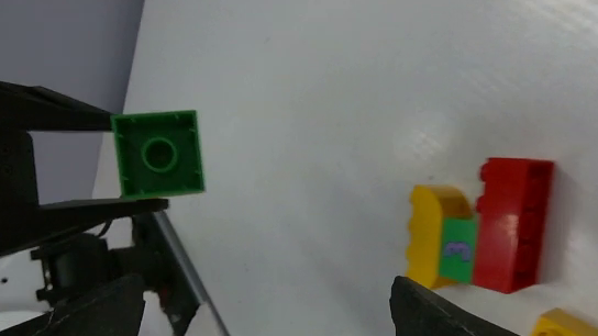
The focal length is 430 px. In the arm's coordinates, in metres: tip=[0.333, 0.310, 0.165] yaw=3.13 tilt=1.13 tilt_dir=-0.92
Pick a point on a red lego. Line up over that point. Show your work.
Red lego: at (512, 204)
Where the gripper would land: (455, 255)
Offset right in the image ~ 0.028 m
Offset up in the image ~ 0.026 m
Image right, in the arm's axes = (cos(yaw), sin(yaw)) = (cos(3.13), sin(3.13)) = (-1.000, 0.012)
Image up, in the arm's axes = (-sin(yaw), cos(yaw)) = (-0.012, -1.000)
Move = offset right * image right + offset up * image up = 0.028 * (-1.000, 0.012) + 0.026 * (-0.012, -1.000) = (-0.028, -0.026) m
Target = tip + move = (0.333, 0.310) + (-0.028, -0.026) = (0.305, 0.284) m
Length of the move = sqrt((-0.028)**2 + (-0.026)**2) = 0.038 m
Lined up before moving (within 0.02 m)? 0.038 >= 0.02, so no
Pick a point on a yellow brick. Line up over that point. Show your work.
Yellow brick: at (560, 331)
Where the gripper would land: (455, 255)
Offset right in the image ~ 0.045 m
Offset up in the image ~ -0.031 m
Image right, in the arm's axes = (cos(yaw), sin(yaw)) = (cos(3.13), sin(3.13)) = (-1.000, 0.012)
Image up, in the arm's axes = (-sin(yaw), cos(yaw)) = (-0.012, -1.000)
Move = offset right * image right + offset up * image up = 0.045 * (-1.000, 0.012) + (-0.031) * (-0.012, -1.000) = (-0.045, 0.032) m
Target = tip + move = (0.333, 0.310) + (-0.045, 0.032) = (0.288, 0.342) m
Length of the move = sqrt((-0.045)**2 + 0.032**2) = 0.055 m
Lined up before moving (within 0.02 m)? 0.055 >= 0.02, so no
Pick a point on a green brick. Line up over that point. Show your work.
Green brick: at (158, 156)
Where the gripper would land: (455, 255)
Offset right in the image ~ -0.042 m
Offset up in the image ~ 0.046 m
Image right, in the arm's axes = (cos(yaw), sin(yaw)) = (cos(3.13), sin(3.13)) = (-1.000, 0.012)
Image up, in the arm's axes = (-sin(yaw), cos(yaw)) = (-0.012, -1.000)
Move = offset right * image right + offset up * image up = -0.042 * (-1.000, 0.012) + 0.046 * (-0.012, -1.000) = (0.041, -0.047) m
Target = tip + move = (0.333, 0.310) + (0.041, -0.047) = (0.374, 0.263) m
Length of the move = sqrt(0.041**2 + (-0.047)**2) = 0.062 m
Lined up before moving (within 0.02 m)? 0.062 >= 0.02, so no
